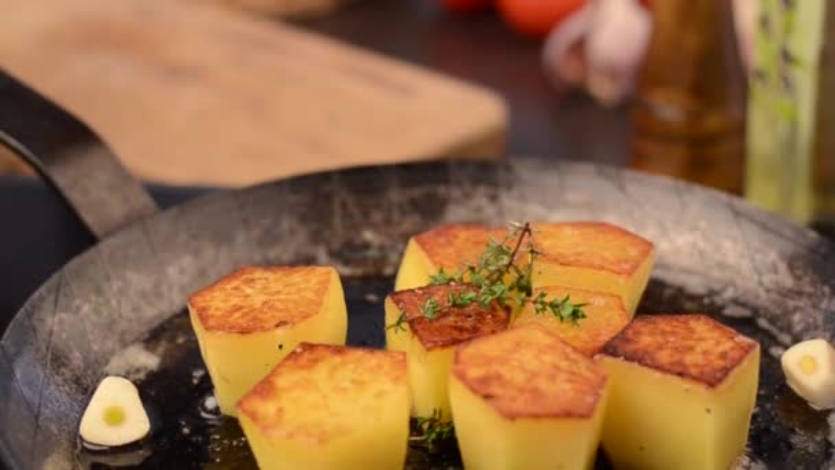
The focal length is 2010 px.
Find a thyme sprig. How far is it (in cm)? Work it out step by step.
Pixel: (499, 281)
Edges: (386, 327), (585, 304)
Span in pixels = √((585 - 386)² + (327 - 304)²) = 200 px
Actual span ≈ 5.9 cm
Depth = focal length × actual span / span in pixels = 2010 × 5.9 / 200 = 59.3 cm
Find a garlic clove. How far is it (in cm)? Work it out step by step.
Pixel: (114, 414)
Edges: (96, 444), (132, 384)
Span in pixels = √((132 - 96)² + (444 - 384)²) = 70 px
Actual span ≈ 2.0 cm
Depth = focal length × actual span / span in pixels = 2010 × 2.0 / 70 = 57.4 cm
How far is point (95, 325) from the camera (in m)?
0.629
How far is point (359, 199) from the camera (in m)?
0.699
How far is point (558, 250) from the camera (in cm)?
61.3
